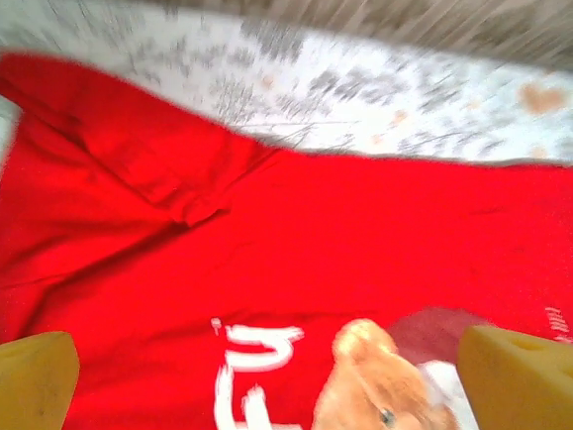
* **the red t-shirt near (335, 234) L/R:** Right
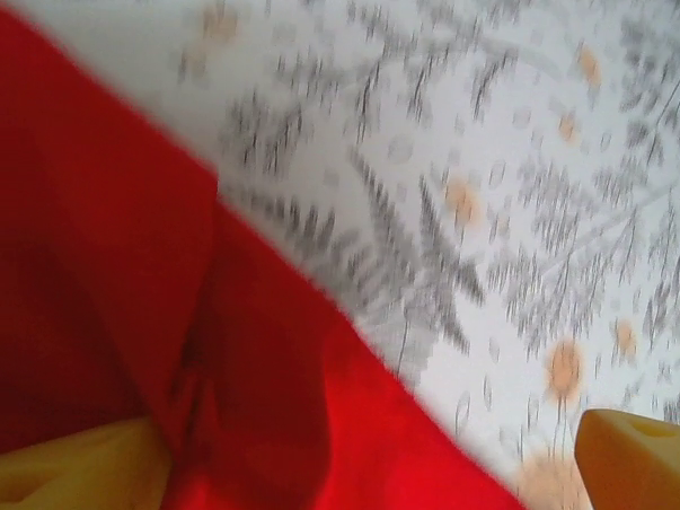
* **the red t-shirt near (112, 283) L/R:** Left
